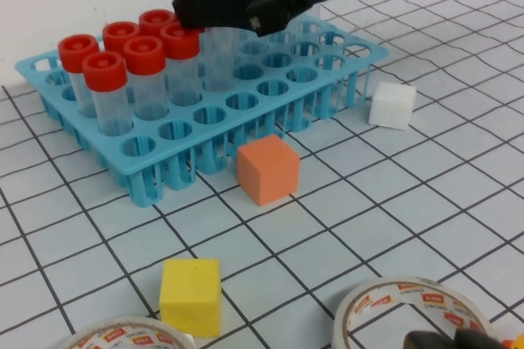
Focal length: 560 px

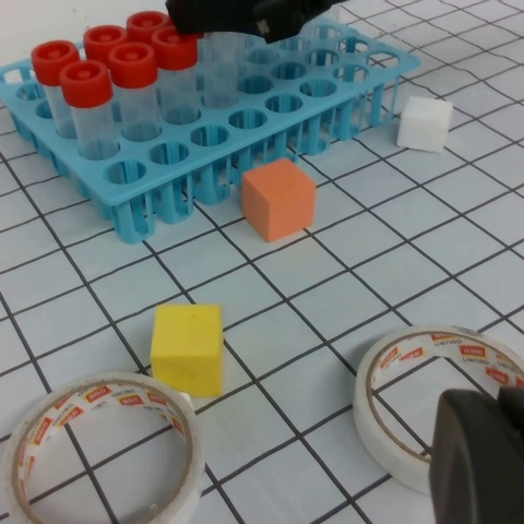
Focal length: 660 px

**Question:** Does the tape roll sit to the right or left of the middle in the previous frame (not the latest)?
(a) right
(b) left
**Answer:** a

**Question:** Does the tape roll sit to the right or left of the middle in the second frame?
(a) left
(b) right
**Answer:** b

